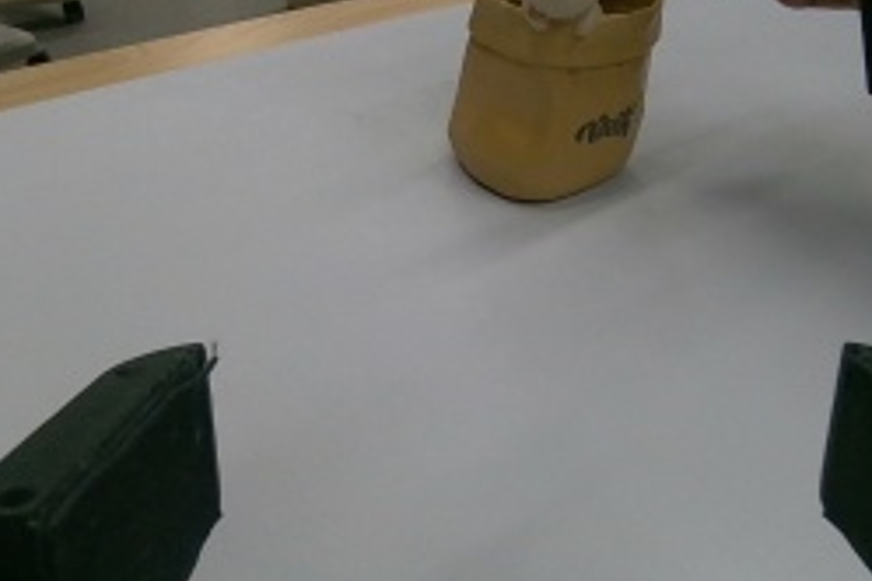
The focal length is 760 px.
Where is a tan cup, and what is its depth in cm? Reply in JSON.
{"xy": [548, 110], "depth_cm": 29.8}
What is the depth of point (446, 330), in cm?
26.5
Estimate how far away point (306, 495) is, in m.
0.212
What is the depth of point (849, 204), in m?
0.339
